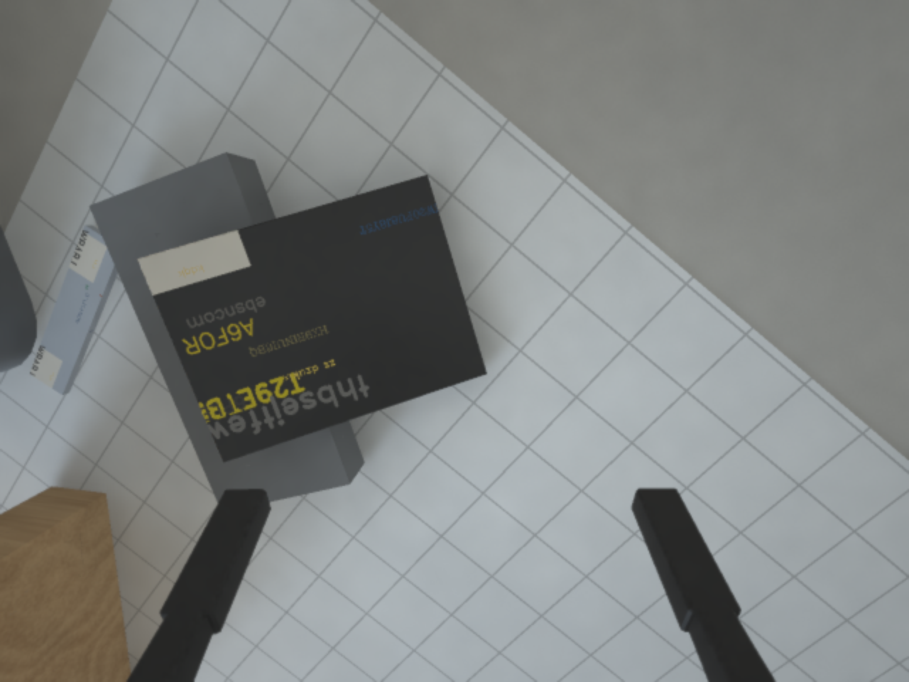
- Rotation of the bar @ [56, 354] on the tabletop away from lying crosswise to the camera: 58°
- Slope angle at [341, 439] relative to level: 89°
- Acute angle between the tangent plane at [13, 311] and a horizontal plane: 90°
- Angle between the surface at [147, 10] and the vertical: 90°
